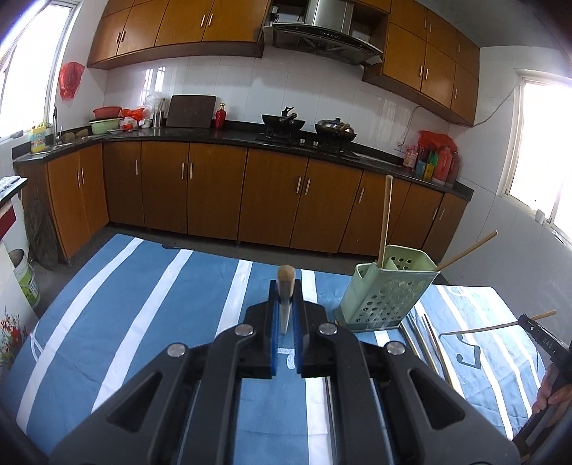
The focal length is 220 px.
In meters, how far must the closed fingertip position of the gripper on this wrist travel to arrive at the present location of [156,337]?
0.238

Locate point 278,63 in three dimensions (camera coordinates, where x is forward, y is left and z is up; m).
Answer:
(1.388, 0.057, 1.379)

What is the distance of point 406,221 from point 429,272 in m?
1.440

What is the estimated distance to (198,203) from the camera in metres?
1.361

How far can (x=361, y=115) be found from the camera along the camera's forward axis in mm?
1620

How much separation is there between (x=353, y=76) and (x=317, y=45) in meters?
0.459

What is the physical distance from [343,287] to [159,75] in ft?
7.028

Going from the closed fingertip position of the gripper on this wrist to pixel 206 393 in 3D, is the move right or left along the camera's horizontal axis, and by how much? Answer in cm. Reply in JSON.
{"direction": "left", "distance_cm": 2.1}

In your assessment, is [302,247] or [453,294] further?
[302,247]

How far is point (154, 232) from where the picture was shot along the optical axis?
1.472m

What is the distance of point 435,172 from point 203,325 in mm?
2061

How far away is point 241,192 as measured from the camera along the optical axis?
1.346 m

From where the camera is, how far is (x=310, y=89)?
4.946ft

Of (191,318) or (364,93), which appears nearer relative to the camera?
(191,318)

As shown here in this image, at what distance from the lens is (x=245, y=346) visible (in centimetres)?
7.1

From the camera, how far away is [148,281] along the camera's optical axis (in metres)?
0.325

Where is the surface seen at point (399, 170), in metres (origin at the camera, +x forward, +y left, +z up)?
(1.490, -0.880, 0.488)

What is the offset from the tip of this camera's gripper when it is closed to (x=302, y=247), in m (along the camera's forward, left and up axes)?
(1.452, -0.122, -0.065)

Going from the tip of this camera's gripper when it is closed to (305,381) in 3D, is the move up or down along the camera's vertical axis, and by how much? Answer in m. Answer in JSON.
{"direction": "down", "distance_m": 0.158}

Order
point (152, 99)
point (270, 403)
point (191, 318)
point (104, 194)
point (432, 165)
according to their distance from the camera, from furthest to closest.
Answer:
1. point (432, 165)
2. point (152, 99)
3. point (104, 194)
4. point (191, 318)
5. point (270, 403)

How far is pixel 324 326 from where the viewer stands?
7.7cm

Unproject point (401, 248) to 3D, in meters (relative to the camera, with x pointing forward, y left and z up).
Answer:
(0.315, -0.185, -0.024)

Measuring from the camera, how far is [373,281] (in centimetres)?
26.6

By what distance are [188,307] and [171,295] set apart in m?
0.040

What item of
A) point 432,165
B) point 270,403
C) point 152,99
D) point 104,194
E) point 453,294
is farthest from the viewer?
point 432,165

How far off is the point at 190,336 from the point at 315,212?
4.133 feet

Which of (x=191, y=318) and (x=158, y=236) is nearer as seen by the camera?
(x=191, y=318)
